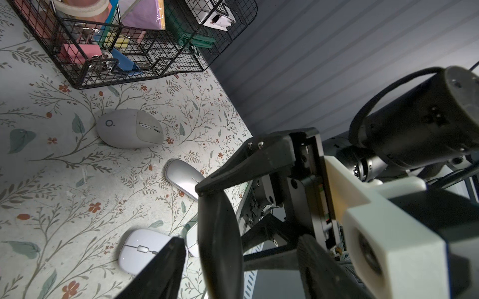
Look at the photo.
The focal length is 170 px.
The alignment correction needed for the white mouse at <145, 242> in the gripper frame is 14.0cm left and 14.2cm down.
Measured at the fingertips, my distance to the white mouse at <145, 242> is 22.5cm.
